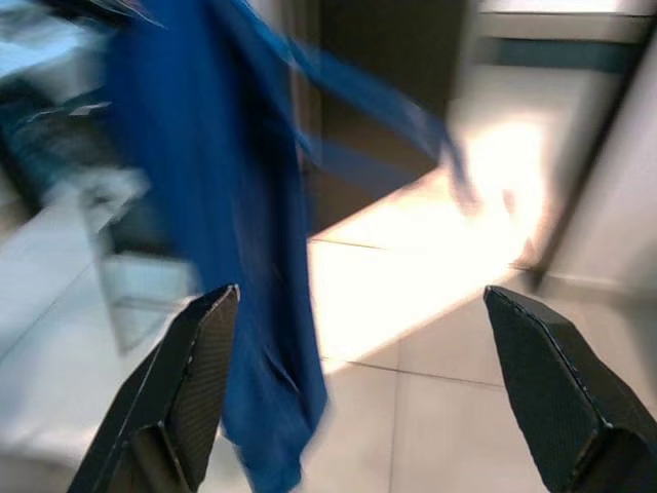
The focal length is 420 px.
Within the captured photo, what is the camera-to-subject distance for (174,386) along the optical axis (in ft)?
0.235

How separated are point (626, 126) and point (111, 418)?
3.616 ft

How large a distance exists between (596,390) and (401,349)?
102.8cm

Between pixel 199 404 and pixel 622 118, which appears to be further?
pixel 622 118

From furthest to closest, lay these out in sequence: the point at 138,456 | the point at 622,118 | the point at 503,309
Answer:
the point at 622,118
the point at 503,309
the point at 138,456

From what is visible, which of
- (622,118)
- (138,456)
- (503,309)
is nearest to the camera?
(138,456)

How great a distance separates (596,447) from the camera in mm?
68

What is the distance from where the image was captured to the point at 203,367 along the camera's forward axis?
8.3 cm

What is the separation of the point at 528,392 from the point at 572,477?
17 millimetres

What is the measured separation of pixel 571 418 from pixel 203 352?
71 mm

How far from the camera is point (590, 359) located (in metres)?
0.078

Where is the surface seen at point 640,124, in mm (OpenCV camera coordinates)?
(667, -242, 869)

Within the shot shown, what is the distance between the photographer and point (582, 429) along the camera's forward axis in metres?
0.070

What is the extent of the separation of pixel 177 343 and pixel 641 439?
0.083 m

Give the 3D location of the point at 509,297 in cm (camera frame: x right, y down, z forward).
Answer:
(4.7, 1.5, 10.4)

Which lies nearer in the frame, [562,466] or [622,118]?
[562,466]

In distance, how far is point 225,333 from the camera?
99 mm

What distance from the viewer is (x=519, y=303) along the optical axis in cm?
9.9

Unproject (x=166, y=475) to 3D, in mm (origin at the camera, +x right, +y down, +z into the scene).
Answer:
(-29, 43, 74)

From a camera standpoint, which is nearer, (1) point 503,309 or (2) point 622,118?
(1) point 503,309

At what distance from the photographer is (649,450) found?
0.065m

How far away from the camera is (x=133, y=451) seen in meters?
0.065

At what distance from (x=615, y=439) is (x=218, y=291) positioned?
87 millimetres
